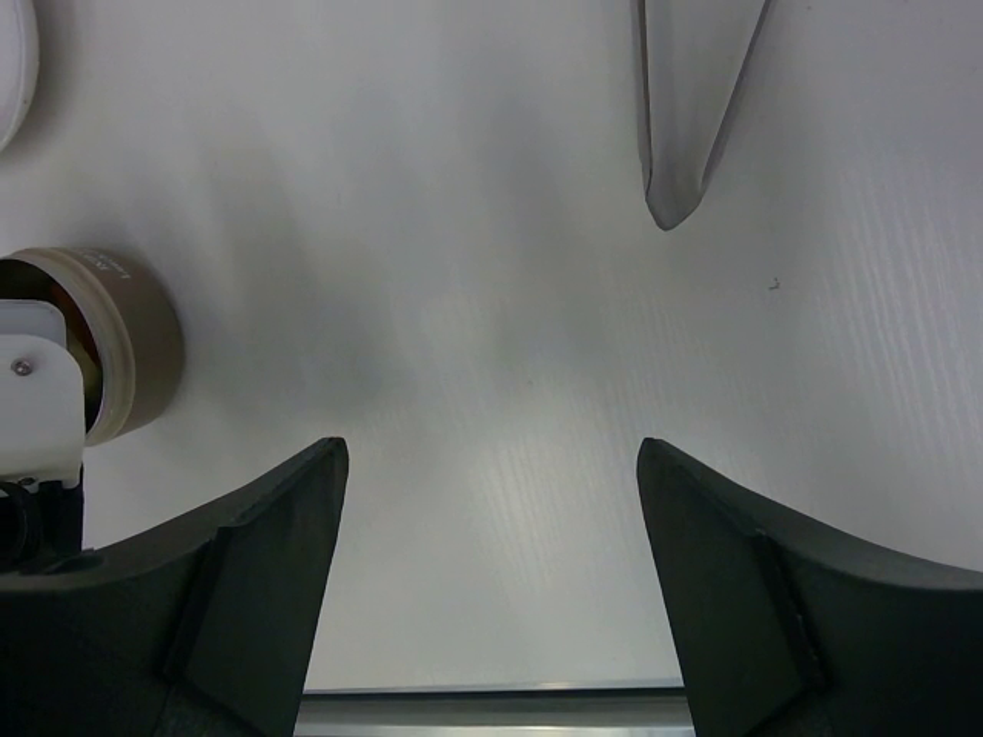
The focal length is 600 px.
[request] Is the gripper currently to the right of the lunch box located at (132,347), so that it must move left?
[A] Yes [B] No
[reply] [A]
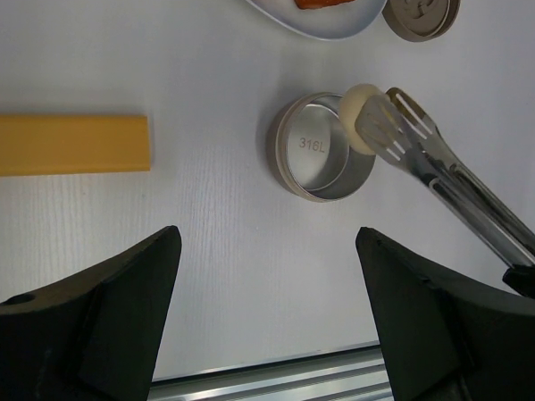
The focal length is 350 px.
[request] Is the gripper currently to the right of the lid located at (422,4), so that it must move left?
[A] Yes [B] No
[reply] [B]
